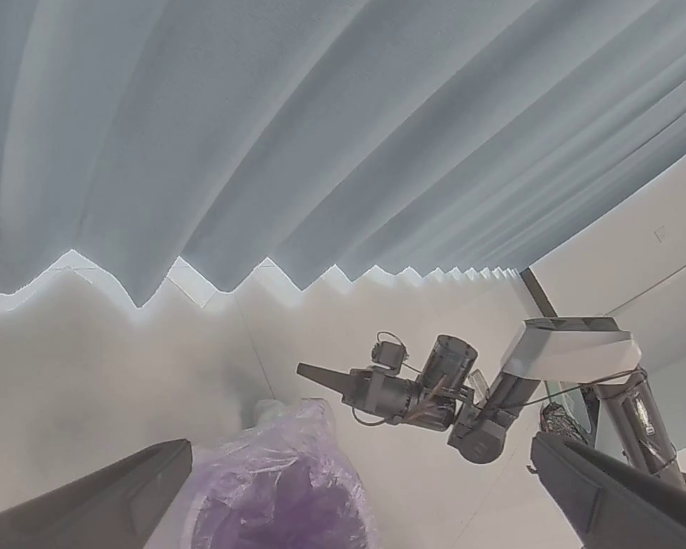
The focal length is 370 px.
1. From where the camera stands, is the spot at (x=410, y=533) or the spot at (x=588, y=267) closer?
spot at (x=410, y=533)
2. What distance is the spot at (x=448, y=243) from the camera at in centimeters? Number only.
116.1
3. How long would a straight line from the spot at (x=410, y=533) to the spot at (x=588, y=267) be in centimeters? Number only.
209.2
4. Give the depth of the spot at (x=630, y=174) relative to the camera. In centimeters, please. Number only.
138.4
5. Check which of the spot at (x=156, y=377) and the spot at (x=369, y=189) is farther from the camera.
spot at (x=369, y=189)
